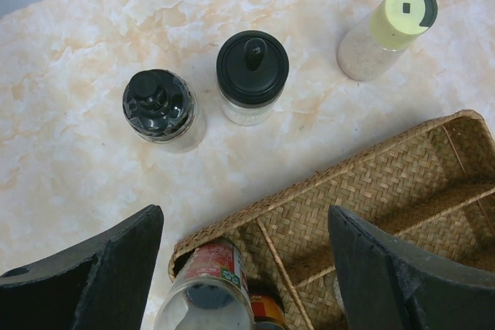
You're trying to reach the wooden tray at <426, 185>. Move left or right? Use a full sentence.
Relative to the gripper, the wooden tray is on the right.
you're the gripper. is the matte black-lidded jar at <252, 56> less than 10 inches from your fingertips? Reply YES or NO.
YES
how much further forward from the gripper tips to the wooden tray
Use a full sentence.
For the fingertips to be even with the wooden tray, the arm must advance 5.9 inches.
